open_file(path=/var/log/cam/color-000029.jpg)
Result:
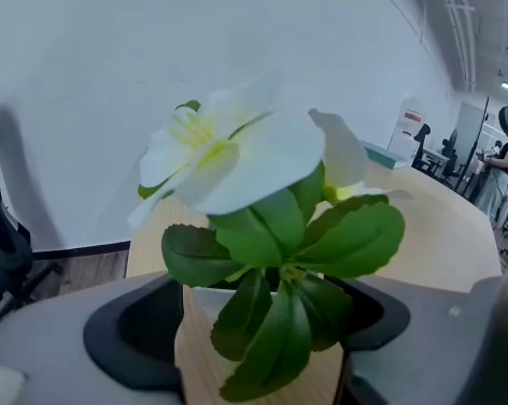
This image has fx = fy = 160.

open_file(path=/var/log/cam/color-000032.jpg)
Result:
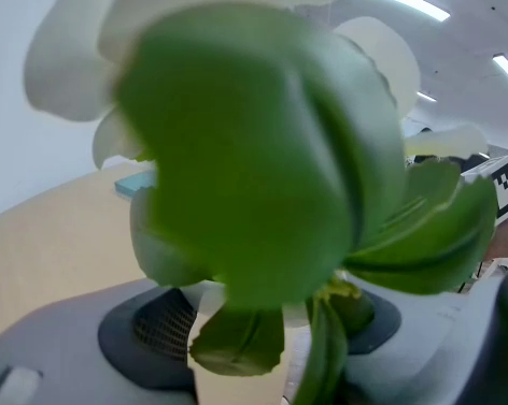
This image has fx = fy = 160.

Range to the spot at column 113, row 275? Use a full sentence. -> In camera coordinates, the spot at column 113, row 275 has a depth of 0.237 metres.
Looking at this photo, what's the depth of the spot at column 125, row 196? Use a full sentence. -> The camera is separated from the spot at column 125, row 196 by 0.470 metres.
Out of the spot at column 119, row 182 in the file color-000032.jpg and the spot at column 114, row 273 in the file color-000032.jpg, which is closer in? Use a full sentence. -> Of the spot at column 119, row 182 in the file color-000032.jpg and the spot at column 114, row 273 in the file color-000032.jpg, the shallower in depth is the spot at column 114, row 273 in the file color-000032.jpg.
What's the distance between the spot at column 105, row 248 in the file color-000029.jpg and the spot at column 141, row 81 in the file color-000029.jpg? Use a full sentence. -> Going straight from the spot at column 105, row 248 in the file color-000029.jpg to the spot at column 141, row 81 in the file color-000029.jpg covers 1.018 metres.
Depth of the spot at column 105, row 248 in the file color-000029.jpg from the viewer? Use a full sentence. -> The camera is separated from the spot at column 105, row 248 in the file color-000029.jpg by 0.831 metres.
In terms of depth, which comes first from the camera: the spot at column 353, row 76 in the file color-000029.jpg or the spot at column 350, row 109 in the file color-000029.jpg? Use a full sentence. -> The nearer to the camera, of the spot at column 353, row 76 in the file color-000029.jpg and the spot at column 350, row 109 in the file color-000029.jpg, is the spot at column 353, row 76 in the file color-000029.jpg.
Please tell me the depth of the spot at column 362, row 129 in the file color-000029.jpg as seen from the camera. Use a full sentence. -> The camera is separated from the spot at column 362, row 129 in the file color-000029.jpg by 1.166 metres.
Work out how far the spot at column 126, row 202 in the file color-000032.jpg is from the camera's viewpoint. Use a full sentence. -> The spot at column 126, row 202 in the file color-000032.jpg is at a depth of 0.440 metres.
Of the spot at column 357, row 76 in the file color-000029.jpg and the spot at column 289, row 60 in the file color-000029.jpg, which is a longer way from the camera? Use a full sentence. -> For the spot at column 357, row 76 in the file color-000029.jpg versus the spot at column 289, row 60 in the file color-000029.jpg, the deeper object is the spot at column 357, row 76 in the file color-000029.jpg.
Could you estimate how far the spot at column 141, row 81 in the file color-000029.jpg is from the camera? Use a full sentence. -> The distance from the camera to the spot at column 141, row 81 in the file color-000029.jpg is 0.480 metres.
